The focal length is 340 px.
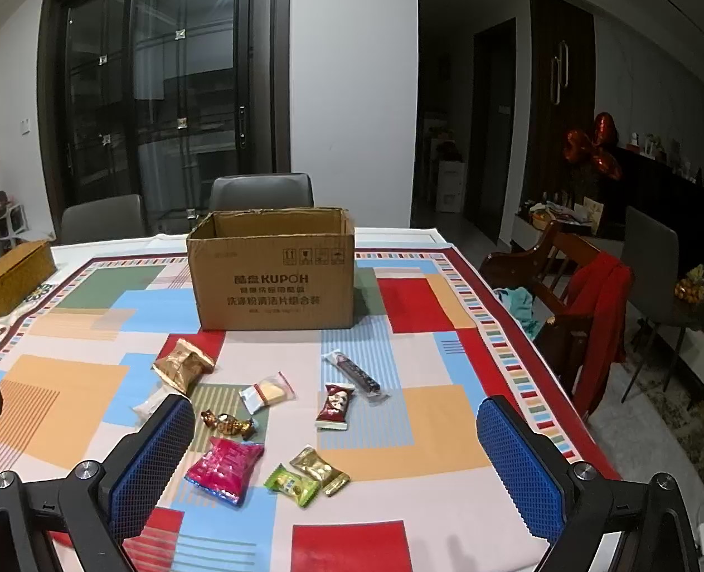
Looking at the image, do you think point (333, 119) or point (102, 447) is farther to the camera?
point (333, 119)

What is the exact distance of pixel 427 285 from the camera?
2.141ft

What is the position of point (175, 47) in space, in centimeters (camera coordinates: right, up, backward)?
(-88.3, 123.7, -127.9)

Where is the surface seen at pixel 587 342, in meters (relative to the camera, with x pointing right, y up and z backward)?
(0.534, -0.122, -0.637)

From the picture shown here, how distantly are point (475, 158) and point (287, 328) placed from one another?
11.235ft

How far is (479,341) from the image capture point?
49.3 cm

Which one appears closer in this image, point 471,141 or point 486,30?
point 486,30

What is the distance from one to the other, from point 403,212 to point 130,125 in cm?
157.0

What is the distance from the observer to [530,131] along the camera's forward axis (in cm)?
219.9

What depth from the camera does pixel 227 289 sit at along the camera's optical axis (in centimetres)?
46.1

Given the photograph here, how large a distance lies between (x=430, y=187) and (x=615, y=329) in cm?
330.0

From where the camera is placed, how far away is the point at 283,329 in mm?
502

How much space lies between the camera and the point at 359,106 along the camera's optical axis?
1.433 m

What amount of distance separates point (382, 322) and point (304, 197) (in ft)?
2.447

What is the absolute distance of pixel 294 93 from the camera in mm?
1383

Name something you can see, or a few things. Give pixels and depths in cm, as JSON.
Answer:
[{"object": "pink packet", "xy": [223, 469], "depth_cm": 26.7}, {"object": "red garment", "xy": [593, 312], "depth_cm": 62.9}, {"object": "red packet", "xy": [335, 403], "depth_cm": 36.3}, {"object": "long dark bar", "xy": [353, 376], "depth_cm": 40.8}, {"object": "gold-brown packet", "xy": [183, 365], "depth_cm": 37.9}, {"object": "green candy", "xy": [291, 484], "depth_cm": 27.4}]

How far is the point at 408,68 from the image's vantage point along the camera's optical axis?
1356 mm
